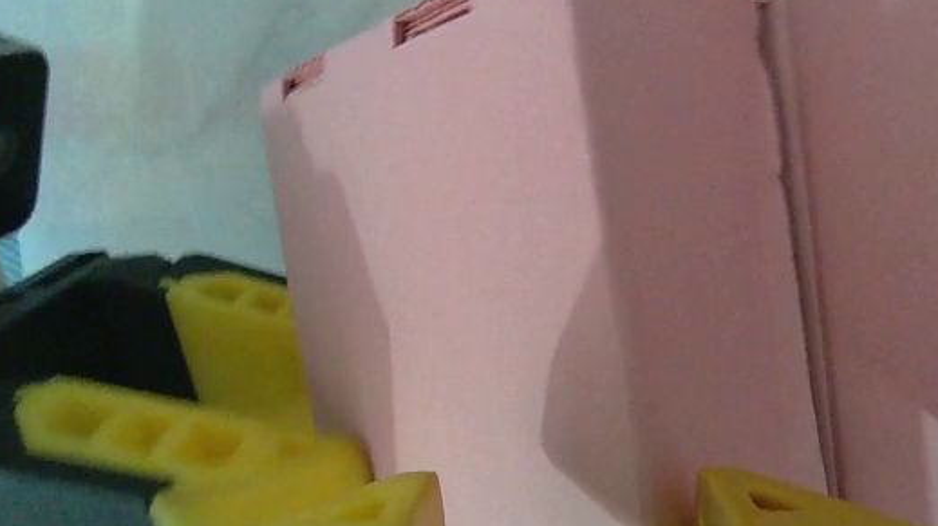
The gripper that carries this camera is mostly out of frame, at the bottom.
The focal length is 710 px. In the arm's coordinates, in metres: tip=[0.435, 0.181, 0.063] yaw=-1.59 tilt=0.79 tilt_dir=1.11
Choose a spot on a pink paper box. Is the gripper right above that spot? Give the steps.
Pink paper box: pixel (535, 226)
Going straight down, the gripper lands at: (594, 493)
Gap right in the picture ≈ -0.011 m
Gap up in the picture ≈ 0.036 m
Picture right, in the arm's axes = (cos(yaw), sin(yaw)) = (cos(-1.59), sin(-1.59)) = (-0.019, -1.000)
Picture up, in the arm's axes = (-sin(yaw), cos(yaw)) = (1.000, -0.019)
Move = gap right * picture right + gap up * picture up = -0.011 * (-0.019, -1.000) + 0.036 * (1.000, -0.019) = (0.036, 0.010) m
New position = tip + move = (0.435, 0.181) + (0.036, 0.010) = (0.471, 0.191) m
Distance to move = sqrt(0.036^2 + 0.010^2) = 0.037 m
Lined up (within 0.02 m)? 0.037 >= 0.02, so no
